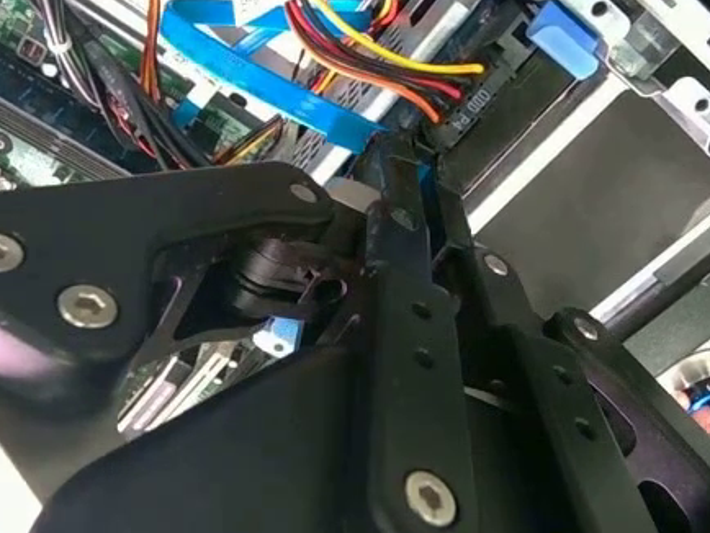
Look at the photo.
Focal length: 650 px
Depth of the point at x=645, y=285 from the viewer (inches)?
About 6.7 inches
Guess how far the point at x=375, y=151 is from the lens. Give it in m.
About 0.144 meters
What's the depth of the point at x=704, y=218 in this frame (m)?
About 0.158 meters
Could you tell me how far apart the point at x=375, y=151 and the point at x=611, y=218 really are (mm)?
About 103 millimeters
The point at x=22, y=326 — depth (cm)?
About 6.5 centimeters
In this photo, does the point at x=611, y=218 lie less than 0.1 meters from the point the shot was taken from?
No
